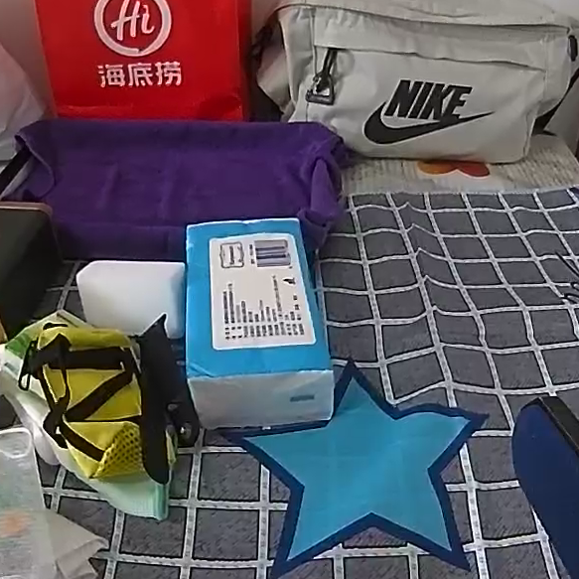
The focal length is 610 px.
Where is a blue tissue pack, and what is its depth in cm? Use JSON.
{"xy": [260, 368], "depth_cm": 35.8}
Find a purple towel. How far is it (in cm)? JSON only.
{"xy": [122, 189], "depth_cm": 61.8}
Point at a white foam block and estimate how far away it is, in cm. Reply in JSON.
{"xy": [128, 297], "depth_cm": 42.8}
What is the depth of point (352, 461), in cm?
35.8
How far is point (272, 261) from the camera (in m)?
0.44
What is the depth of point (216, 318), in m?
0.39
